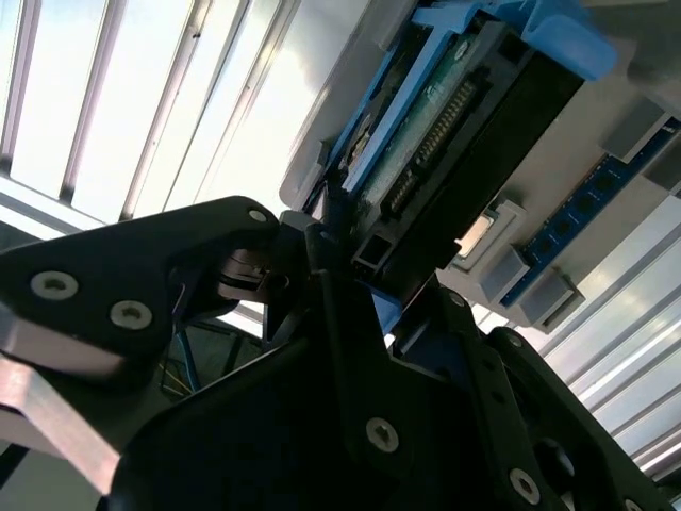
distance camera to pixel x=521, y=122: 0.092 m
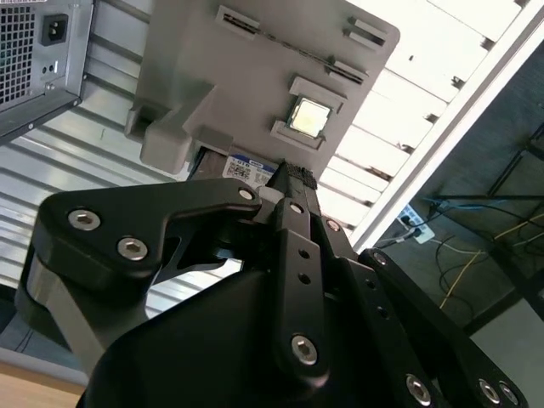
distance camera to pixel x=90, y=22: 0.310 m
